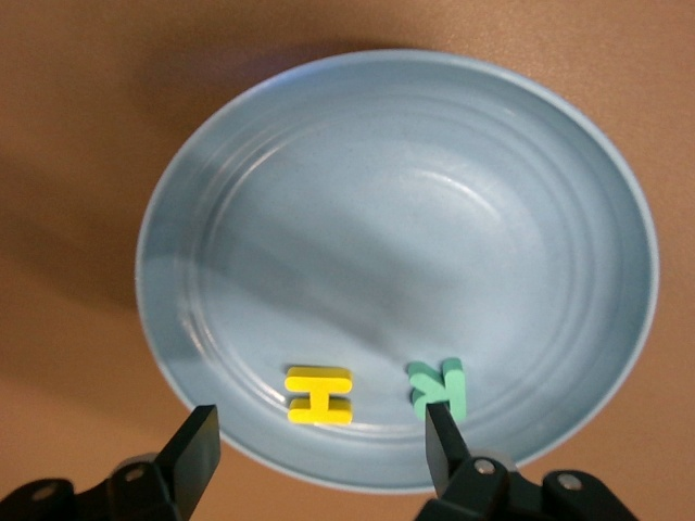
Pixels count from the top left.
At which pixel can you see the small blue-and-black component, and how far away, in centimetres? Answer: Can't see any small blue-and-black component
How far back from the lens is the spot at (373, 185) in centimetres? Leave out the unit. Answer: 15.6
How much distance separates the camera from the spot at (351, 449) in centimetres? Leave out the unit. Answer: 20.9
How far back from the lens is the round light-blue plate near (565, 163) in centimetres? Leave out the unit. Answer: 14.1
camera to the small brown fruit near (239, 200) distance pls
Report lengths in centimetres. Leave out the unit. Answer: Not in frame
